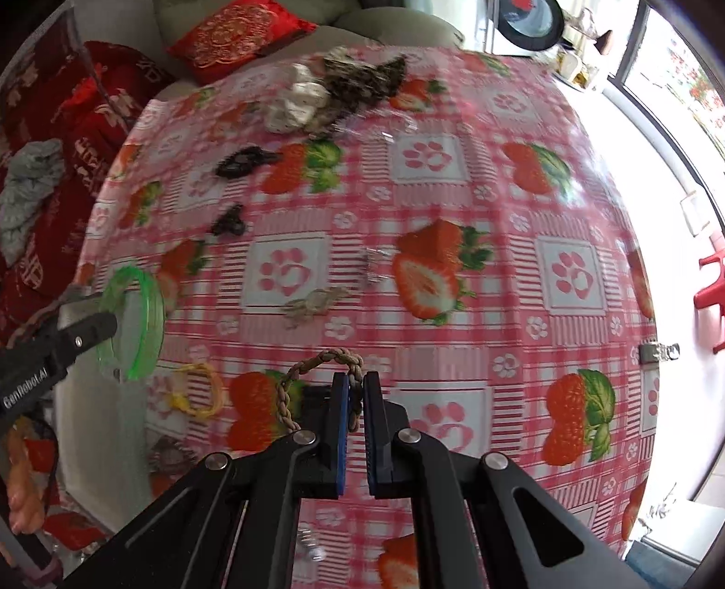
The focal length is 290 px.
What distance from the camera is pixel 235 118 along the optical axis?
0.323m

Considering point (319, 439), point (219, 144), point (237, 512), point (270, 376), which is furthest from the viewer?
point (219, 144)

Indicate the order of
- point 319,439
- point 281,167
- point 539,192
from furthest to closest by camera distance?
point 281,167 → point 539,192 → point 319,439

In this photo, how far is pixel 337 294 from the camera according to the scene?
0.725ft

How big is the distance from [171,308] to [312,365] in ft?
0.649

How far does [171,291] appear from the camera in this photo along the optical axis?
245mm

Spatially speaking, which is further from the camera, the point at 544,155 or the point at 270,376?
the point at 544,155

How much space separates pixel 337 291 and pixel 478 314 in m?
0.110

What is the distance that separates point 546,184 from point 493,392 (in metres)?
0.212

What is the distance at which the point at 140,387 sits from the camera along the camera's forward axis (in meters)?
0.206

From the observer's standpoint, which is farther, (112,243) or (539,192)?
(112,243)

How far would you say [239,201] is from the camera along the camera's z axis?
0.266 meters

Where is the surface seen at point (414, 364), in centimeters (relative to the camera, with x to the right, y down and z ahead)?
(3.7, 5.0, 19.8)

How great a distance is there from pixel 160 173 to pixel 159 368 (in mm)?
287

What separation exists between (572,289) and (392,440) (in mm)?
219

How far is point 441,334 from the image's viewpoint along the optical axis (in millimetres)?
201

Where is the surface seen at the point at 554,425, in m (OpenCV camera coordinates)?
(0.151, 0.099, 0.167)

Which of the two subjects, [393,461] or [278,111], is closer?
[393,461]

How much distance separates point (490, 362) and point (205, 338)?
0.779ft

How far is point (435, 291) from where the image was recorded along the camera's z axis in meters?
0.212

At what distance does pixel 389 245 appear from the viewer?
229 millimetres

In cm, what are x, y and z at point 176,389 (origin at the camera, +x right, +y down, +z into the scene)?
(-17.3, 8.6, 21.2)

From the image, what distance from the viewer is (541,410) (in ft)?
0.565
